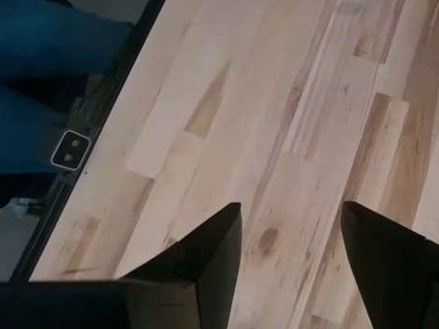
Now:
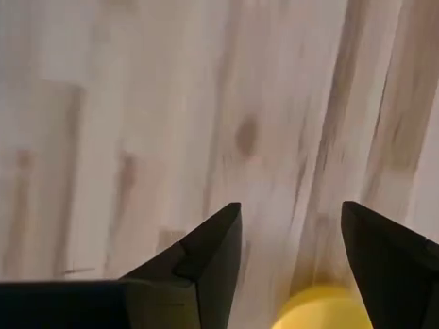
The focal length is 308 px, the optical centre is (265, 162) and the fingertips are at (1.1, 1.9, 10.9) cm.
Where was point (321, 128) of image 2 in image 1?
[325, 244]
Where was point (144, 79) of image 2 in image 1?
[201, 183]
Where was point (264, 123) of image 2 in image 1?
[283, 232]
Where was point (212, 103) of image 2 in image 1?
[248, 210]
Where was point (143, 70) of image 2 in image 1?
[202, 177]
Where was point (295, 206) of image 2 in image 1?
[297, 301]
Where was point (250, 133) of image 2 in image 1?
[272, 238]
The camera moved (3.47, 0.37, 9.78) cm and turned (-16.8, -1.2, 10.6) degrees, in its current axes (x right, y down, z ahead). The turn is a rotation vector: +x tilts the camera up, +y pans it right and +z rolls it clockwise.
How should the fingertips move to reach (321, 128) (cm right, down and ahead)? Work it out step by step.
In image 1: (325, 244)
Lens distortion: small
With the camera's turn undone = (325, 244) rotated by (16.8, 1.2, -10.6) degrees = (335, 140)
Shift in x = 335 - 321 = 14 px
Pixels from centre = 335 - 265 = 70 px
Depth = (focal length * move right - pixels from centre * move ahead) / shift = (308 * 3.47 - 70 * 9.78) / 14 = (1068.76 - 684.6) / 14 = 384.16 / 14 = 27.4 cm
Right of the camera = (x - centre x) * depth / focal length = (321 - 265) * 27.4 / 308 = 5.0 cm
Down from the camera = (y - centre y) * depth / focal length = (128 - 162) * 27.4 / 308 = -3.0 cm
From the fingertips = (right, down, depth) - fingertips = (5.0, -3.0, 27.4) - (1.1, 1.9, 10.9) = (3.9, -4.9, 16.5) cm
Between the fingers? no
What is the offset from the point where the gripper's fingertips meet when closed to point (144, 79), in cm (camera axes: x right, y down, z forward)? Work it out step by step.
In image 1: (201, 183)
Lens distortion: small
With the camera's turn undone = (201, 183) rotated by (16.8, 1.2, -10.6) degrees = (203, 103)
Shift in x = 203 - 144 = 59 px
Pixels from centre = 203 - 265 = -62 px
Depth = (focal length * move right - pixels from centre * move ahead) / shift = (308 * 3.47 - (-62) * 9.78) / 59 = (1068.76 - (-606.36)) / 59 = 1675.12 / 59 = 28.4 cm
Right of the camera = (x - centre x) * depth / focal length = (144 - 265) * 28.4 / 308 = -11.2 cm
Down from the camera = (y - centre y) * depth / focal length = (79 - 162) * 28.4 / 308 = -7.7 cm
From the fingertips = (right, down, depth) - fingertips = (-11.2, -7.7, 28.4) - (1.1, 1.9, 10.9) = (-12.3, -9.6, 17.5) cm
Between the fingers? no
